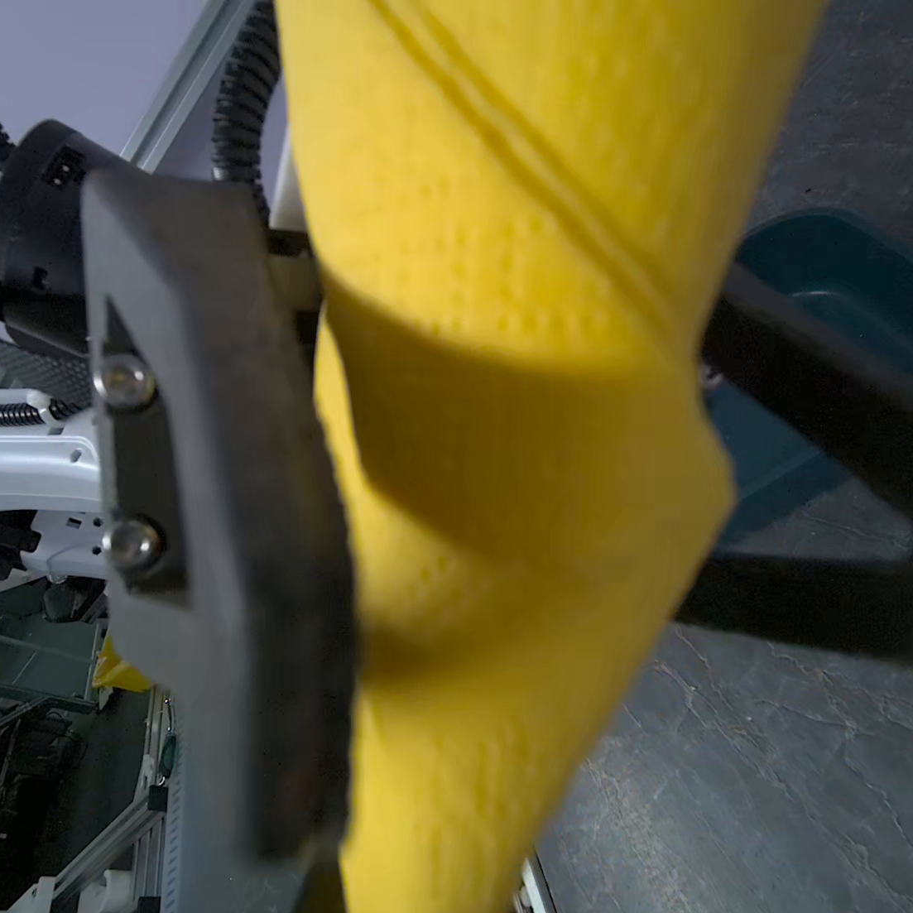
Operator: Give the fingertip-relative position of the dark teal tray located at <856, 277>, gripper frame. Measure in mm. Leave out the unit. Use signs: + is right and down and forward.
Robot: [300, -33, 312]
